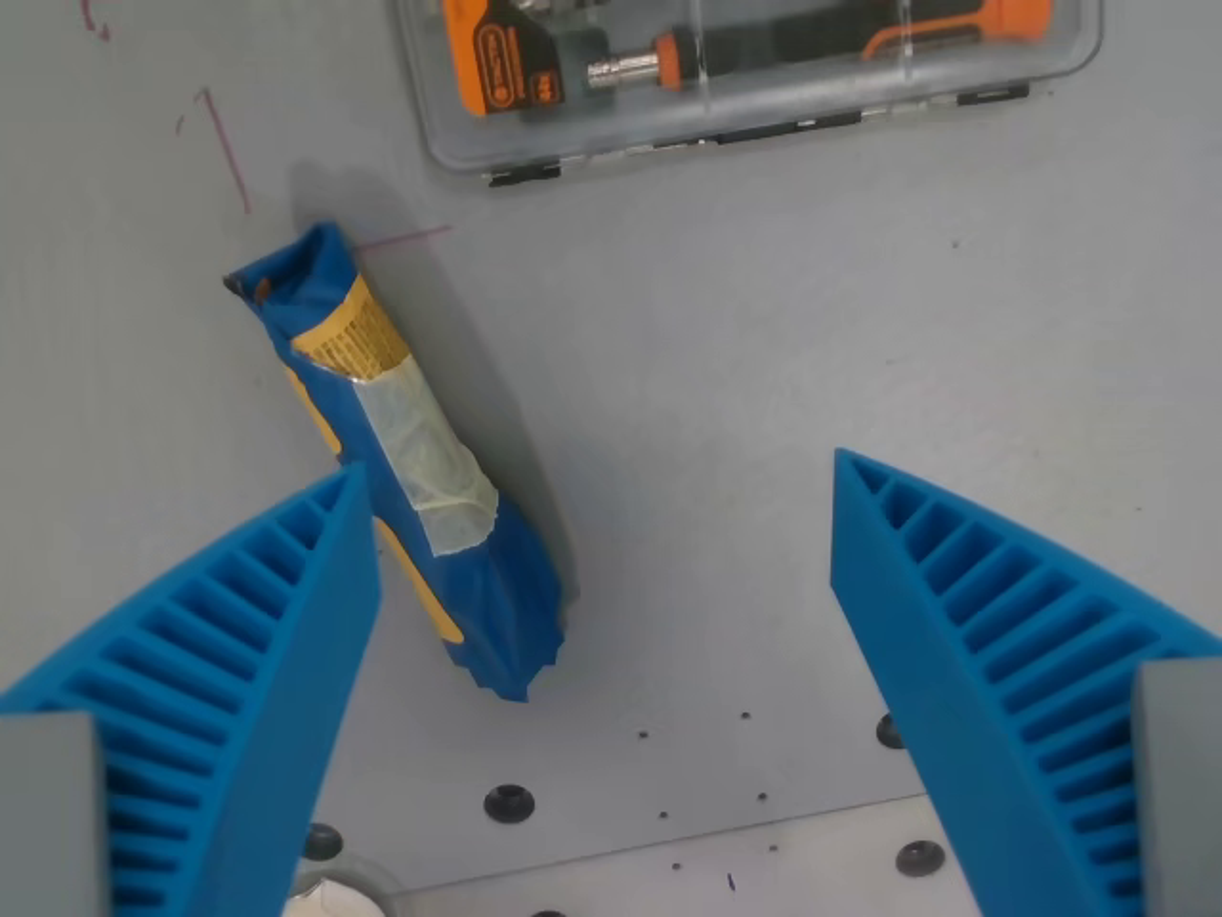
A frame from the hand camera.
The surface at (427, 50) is 2.0 cm above the tabletop.
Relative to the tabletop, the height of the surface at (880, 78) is 2.2 cm.
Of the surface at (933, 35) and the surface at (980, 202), the surface at (933, 35) is higher.
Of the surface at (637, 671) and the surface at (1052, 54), the surface at (637, 671) is lower.
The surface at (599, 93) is 2.1 cm above the tabletop.
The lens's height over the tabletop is 32.2 cm.
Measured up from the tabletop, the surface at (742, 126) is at 2.2 cm.
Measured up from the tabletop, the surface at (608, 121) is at 2.0 cm.
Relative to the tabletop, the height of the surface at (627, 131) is 2.0 cm.
